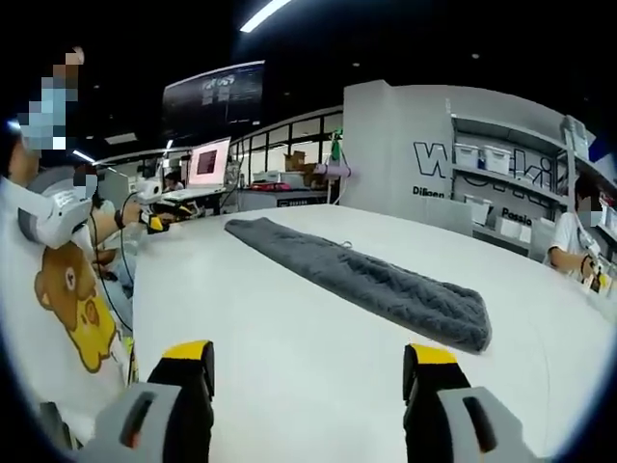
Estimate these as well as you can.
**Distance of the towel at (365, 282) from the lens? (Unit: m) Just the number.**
0.33

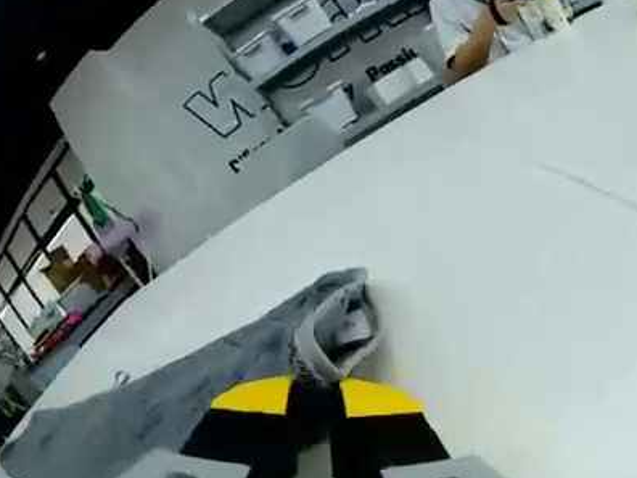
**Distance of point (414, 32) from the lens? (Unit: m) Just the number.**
2.21

